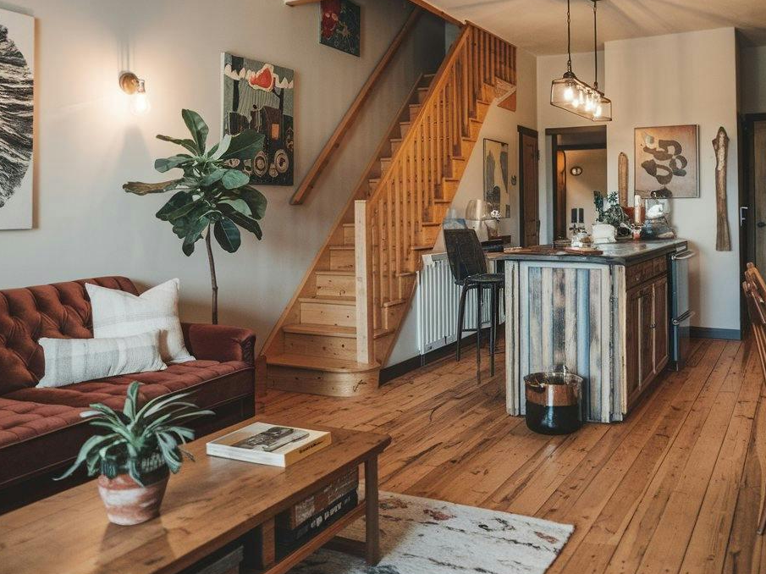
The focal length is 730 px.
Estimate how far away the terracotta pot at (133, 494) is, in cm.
181.3
